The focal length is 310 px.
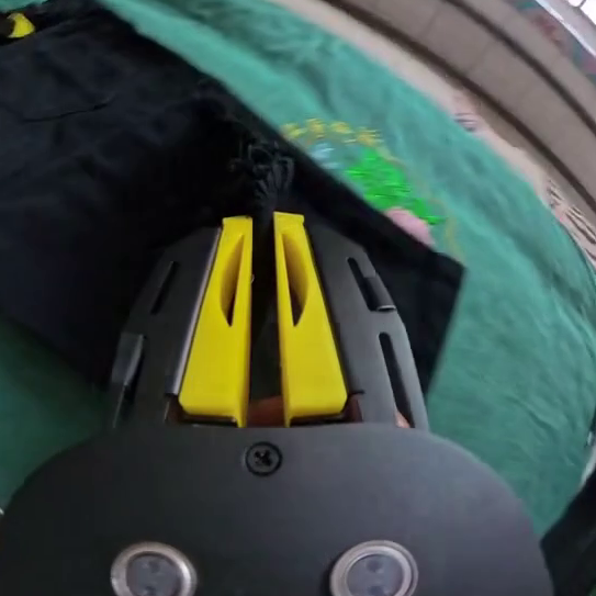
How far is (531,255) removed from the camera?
43.48 inches

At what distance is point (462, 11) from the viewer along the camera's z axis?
1.773 meters

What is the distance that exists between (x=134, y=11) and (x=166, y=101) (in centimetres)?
83.9

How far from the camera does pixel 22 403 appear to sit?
0.418m

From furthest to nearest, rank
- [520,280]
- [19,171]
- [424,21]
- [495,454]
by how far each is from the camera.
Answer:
[424,21]
[520,280]
[495,454]
[19,171]

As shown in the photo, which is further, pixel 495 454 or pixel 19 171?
pixel 495 454

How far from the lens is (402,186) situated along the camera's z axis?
946 mm

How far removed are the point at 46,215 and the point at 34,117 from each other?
30.5cm

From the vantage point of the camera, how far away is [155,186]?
579 mm

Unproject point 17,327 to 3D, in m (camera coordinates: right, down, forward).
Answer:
(-0.530, 0.090, 0.442)

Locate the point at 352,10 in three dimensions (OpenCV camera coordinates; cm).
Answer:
(63.1, -273.7, 211.1)

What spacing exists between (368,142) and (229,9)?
0.959 meters

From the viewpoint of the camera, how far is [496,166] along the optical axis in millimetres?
1196

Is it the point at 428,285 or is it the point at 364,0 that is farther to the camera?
the point at 364,0

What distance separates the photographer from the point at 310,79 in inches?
39.00

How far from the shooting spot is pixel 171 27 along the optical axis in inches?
34.25

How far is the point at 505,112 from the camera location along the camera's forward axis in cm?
241.6

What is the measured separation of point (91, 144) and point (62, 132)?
98 mm

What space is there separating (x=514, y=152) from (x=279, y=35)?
1496 millimetres

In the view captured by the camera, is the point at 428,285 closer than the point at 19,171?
No

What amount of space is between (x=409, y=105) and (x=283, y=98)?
588mm

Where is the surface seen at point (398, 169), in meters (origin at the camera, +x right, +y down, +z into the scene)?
(0.360, -0.428, 0.972)

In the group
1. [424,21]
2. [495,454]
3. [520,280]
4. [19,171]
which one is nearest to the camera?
[19,171]
